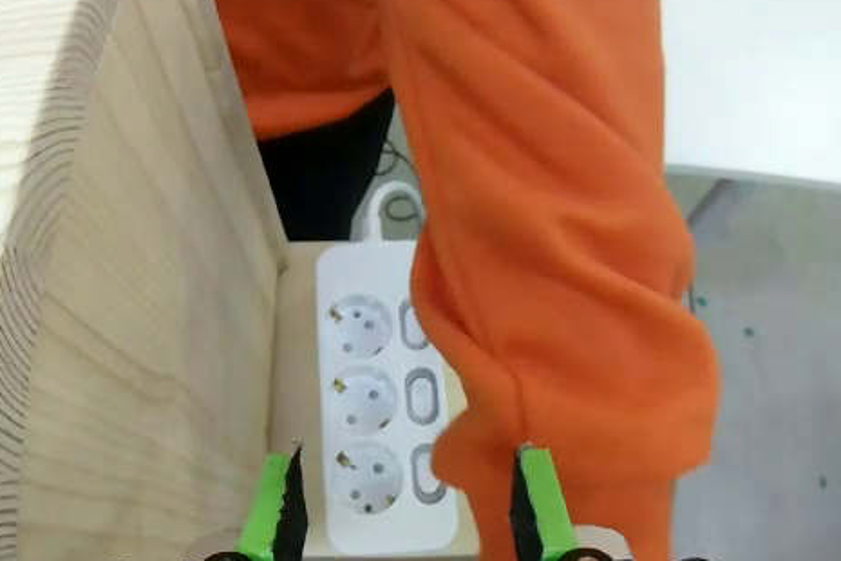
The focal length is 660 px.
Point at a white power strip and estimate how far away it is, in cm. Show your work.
Pixel: (382, 373)
Opposite edges: (366, 243), (395, 553)
Apparent size = sqrt((395 - 366)^2 + (553 - 243)^2) = 311 px
Actual size ≈ 17.7 cm
Depth = focal length * actual size / apparent size = 660 * 17.7 / 311 = 37.6 cm
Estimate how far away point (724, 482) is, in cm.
128.0
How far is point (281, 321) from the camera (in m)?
0.410
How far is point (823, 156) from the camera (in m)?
0.545
